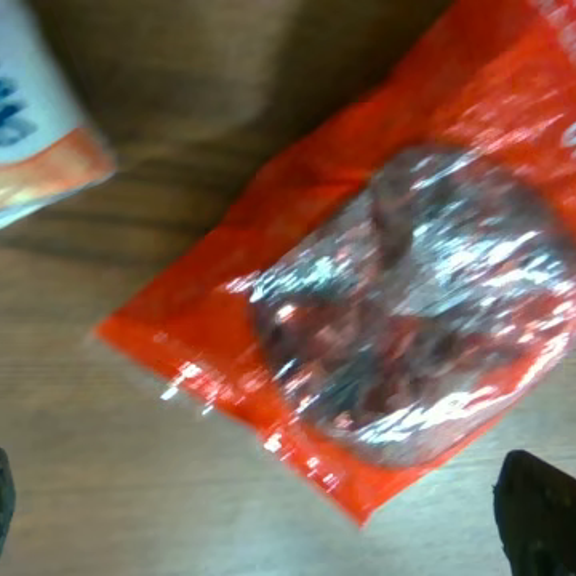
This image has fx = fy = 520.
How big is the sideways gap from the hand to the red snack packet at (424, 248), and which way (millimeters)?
Right 36mm.
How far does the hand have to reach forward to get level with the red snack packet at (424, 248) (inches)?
Roughly 1.2in.
